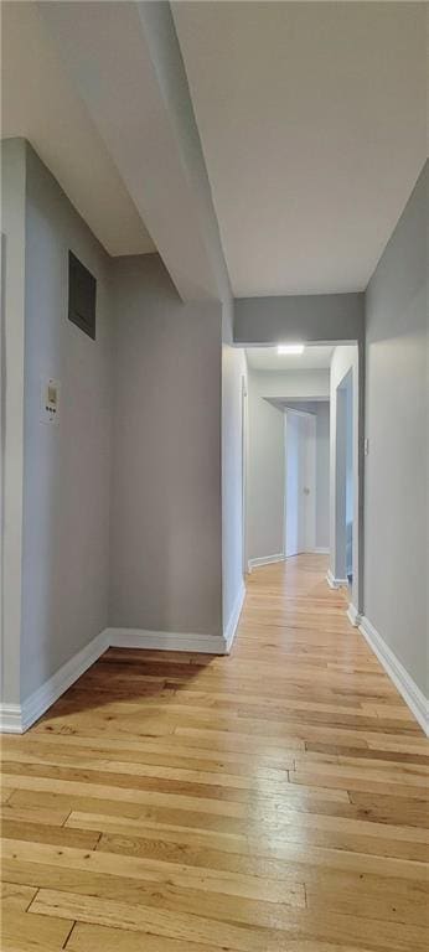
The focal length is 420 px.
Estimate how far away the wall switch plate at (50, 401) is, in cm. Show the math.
Edge pixels: (50, 378), (50, 422)
Physical span: about 21.4 cm
Apparent span = 422 - 378 = 44 px
Distance = focal length * physical span / apparent span = 420 * 21.4 / 44 = 204.3 cm
